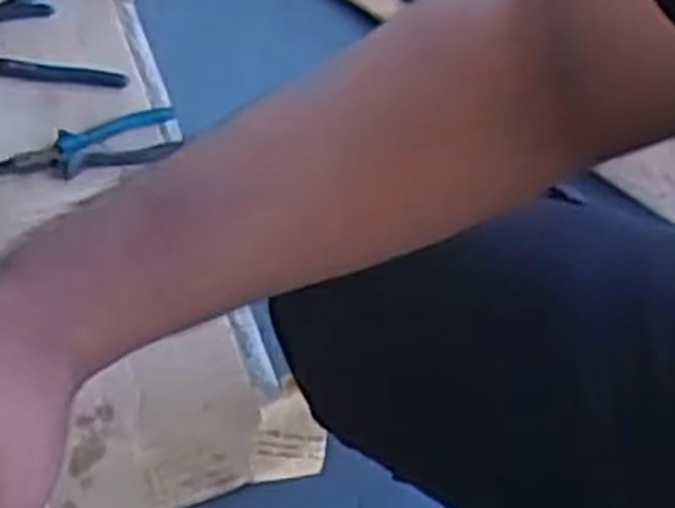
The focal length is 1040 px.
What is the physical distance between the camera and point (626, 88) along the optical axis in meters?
0.386

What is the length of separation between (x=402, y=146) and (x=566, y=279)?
20.8 centimetres

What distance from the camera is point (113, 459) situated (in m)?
0.764

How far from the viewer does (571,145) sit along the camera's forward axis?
405 mm

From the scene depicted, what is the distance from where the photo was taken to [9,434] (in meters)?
0.347

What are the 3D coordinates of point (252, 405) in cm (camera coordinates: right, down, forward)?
(-6.6, 11.8, 80.6)

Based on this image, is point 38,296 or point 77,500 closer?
point 38,296

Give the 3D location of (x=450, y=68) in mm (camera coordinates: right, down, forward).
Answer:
(43, -70, 392)

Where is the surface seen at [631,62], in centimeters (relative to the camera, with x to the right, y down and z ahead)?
(10.7, -7.0, 37.8)

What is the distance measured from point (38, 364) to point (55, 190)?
1.774ft

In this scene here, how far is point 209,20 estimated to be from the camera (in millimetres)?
983

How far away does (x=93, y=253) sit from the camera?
37.8 cm

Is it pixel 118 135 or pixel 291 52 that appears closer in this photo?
pixel 118 135

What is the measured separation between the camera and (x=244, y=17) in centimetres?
99.0

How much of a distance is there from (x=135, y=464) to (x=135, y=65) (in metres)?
0.369

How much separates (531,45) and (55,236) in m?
0.189

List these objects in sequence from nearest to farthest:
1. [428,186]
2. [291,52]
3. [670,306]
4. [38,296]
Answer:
[38,296] → [428,186] → [670,306] → [291,52]

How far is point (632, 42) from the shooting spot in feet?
1.220

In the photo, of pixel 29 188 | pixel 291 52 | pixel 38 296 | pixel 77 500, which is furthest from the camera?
pixel 291 52

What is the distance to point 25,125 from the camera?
0.902 m

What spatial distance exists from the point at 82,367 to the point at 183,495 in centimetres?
42.4

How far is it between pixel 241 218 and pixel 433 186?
77 millimetres
